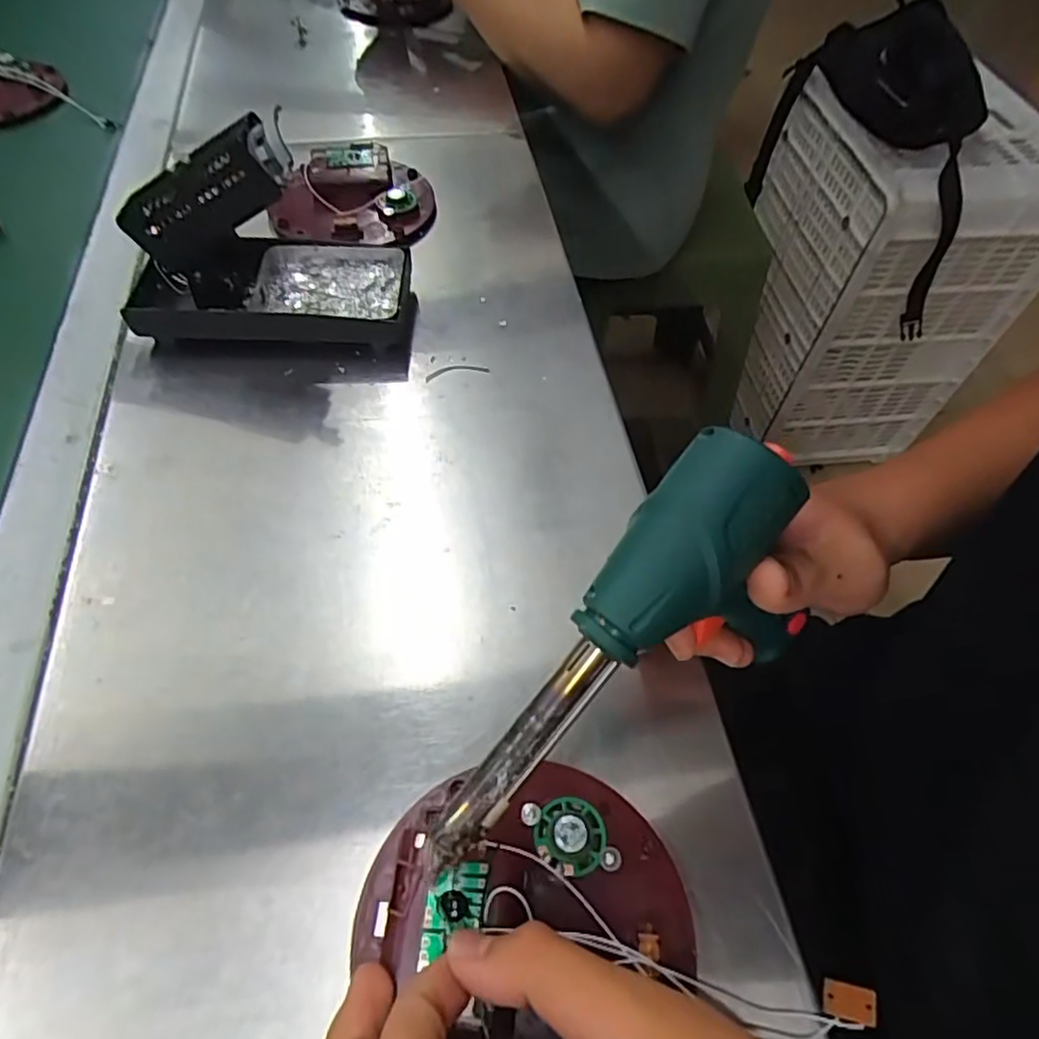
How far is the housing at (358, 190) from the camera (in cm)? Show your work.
Edge pixels: (268, 208), (436, 217)
Actual size ≈ 12.7 cm
Size in pixels = sqrt((436 - 268)^2 + (217 - 208)^2) = 168 px
Focal length ≈ 650 px
Distance from the camera = focal length * actual size / size in pixels = 650 * 12.7 / 168 = 49.1 cm
